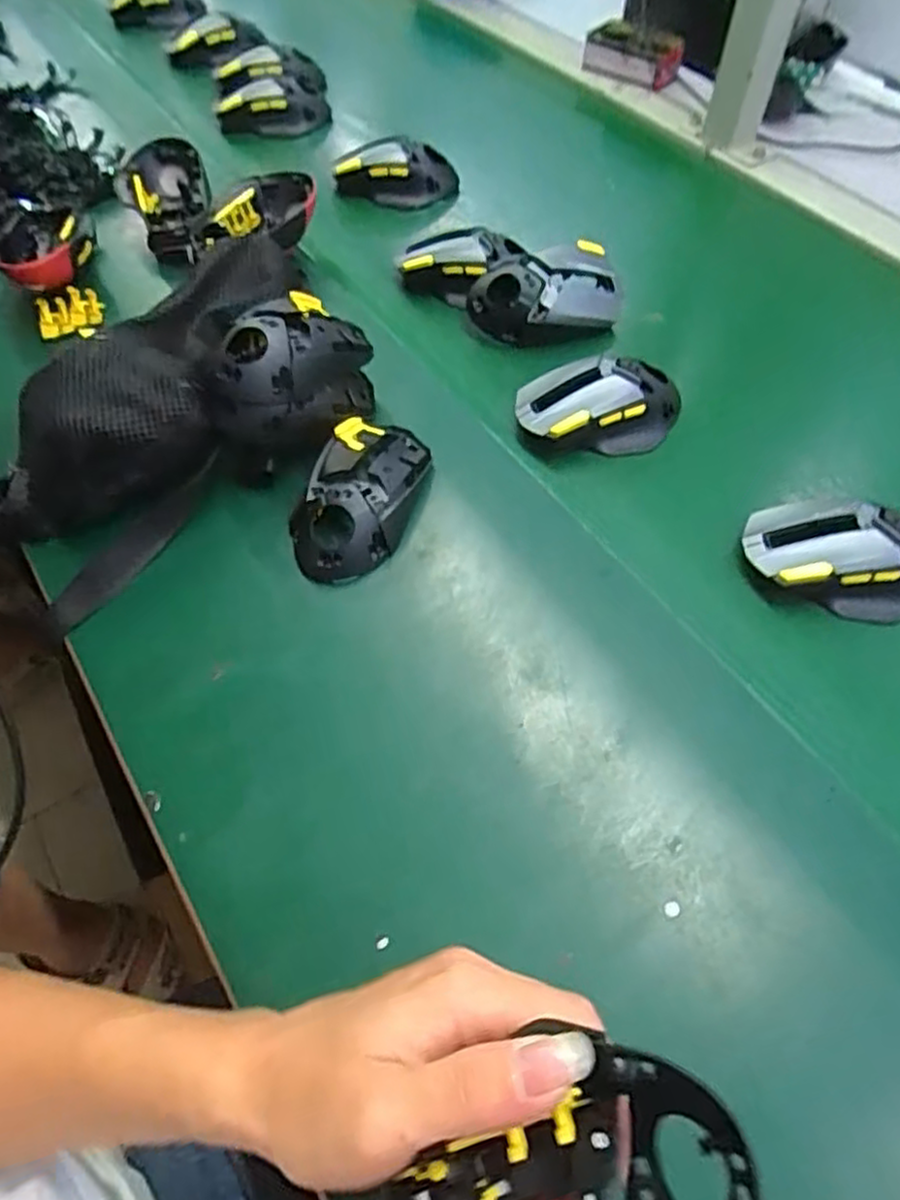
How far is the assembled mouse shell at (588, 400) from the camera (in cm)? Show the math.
Opposite edges: (514, 405), (681, 405)
Physical span: about 11.5 cm
Span in the image = 681 - 514 = 167 px
Focal length: about 720 px
Depth = focal length * physical span / span in the image = 720 * 11.5 / 167 = 49.6 cm
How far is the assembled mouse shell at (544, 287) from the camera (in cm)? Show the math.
Opposite edges: (468, 318), (617, 282)
Physical span: about 11.5 cm
Span in the image = sqrt((617 - 468)^2 + (318 - 282)^2) = 153 px
Depth = focal length * physical span / span in the image = 720 * 11.5 / 153 = 54.1 cm
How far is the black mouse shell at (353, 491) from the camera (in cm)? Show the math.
Opposite edges: (395, 425), (321, 585)
Physical span: about 11.1 cm
Span in the image = sqrt((395 - 321)^2 + (585 - 425)^2) = 176 px
Depth = focal length * physical span / span in the image = 720 * 11.1 / 176 = 45.4 cm
